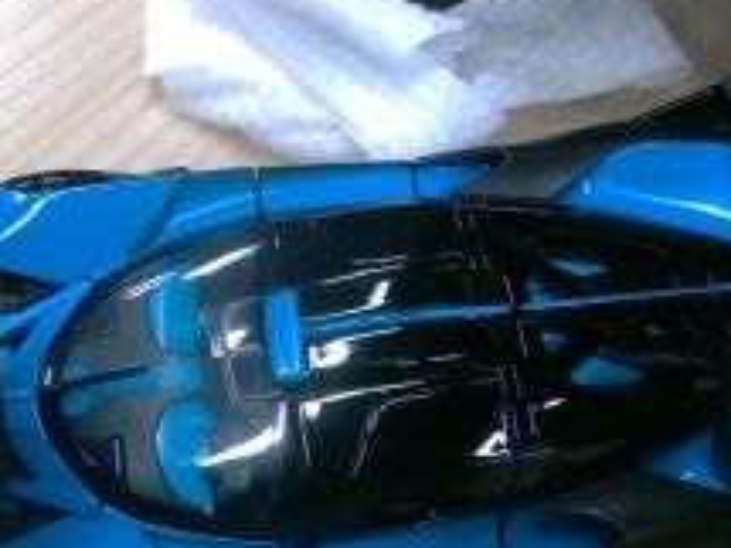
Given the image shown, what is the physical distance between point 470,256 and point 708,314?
0.093 ft

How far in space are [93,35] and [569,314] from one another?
109 mm

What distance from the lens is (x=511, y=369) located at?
8.9 centimetres

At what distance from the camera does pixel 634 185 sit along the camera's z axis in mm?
106

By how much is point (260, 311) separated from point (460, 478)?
0.030 m

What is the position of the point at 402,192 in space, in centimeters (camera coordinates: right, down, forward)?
(0.5, -1.1, 10.1)

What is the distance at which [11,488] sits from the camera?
79mm

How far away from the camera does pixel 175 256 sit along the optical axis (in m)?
0.094

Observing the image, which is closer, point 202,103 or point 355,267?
point 355,267

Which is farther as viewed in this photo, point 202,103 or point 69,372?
point 202,103

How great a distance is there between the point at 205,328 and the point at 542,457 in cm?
4.2

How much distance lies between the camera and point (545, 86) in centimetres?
15.7

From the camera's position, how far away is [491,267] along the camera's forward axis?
0.311 ft

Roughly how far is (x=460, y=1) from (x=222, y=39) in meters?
0.048

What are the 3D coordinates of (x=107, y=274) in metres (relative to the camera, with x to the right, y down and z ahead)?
(-0.034, 0.000, 0.093)

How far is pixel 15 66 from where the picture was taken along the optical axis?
138mm

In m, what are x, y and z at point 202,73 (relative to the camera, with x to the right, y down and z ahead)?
(-0.033, -0.040, 0.144)

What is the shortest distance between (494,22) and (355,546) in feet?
0.388

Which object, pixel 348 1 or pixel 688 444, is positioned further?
pixel 348 1

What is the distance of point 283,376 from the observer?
0.086 m

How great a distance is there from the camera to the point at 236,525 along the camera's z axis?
0.083 meters
